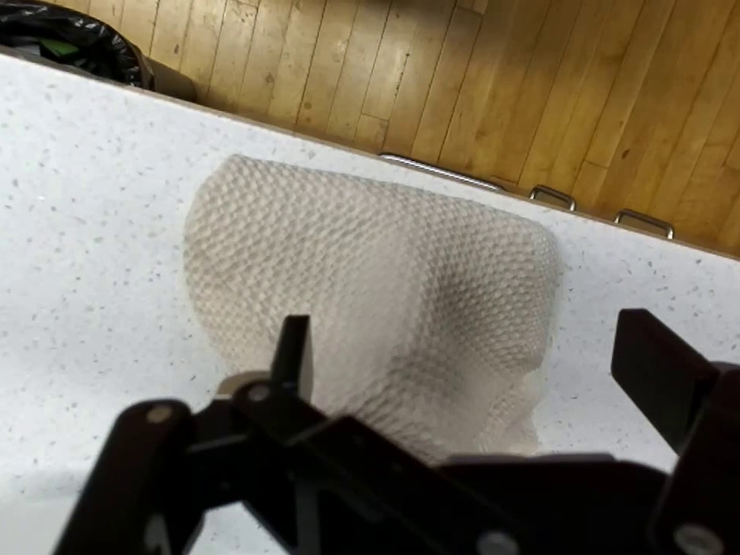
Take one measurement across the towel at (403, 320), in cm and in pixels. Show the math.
True size ≈ 19.2 cm
Edge pixels: (186, 281), (546, 347)
Size in the image = sqrt((546 - 186)^2 + (347 - 281)^2) = 366 px
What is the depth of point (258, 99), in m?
0.985
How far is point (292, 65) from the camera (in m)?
0.972
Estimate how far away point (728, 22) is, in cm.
98.1
